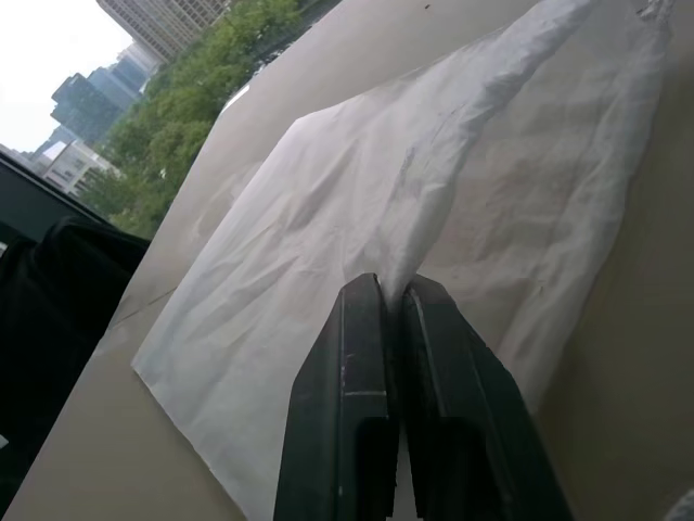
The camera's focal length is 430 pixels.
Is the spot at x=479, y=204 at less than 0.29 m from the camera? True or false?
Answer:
True
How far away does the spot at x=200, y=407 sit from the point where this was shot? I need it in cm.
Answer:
18.3 cm
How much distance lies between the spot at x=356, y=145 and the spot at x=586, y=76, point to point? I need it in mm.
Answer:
112 mm
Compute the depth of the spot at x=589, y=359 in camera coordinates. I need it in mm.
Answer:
89 mm
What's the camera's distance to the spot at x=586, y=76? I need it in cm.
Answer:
13.1 cm
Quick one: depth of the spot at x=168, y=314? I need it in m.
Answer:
0.270 m
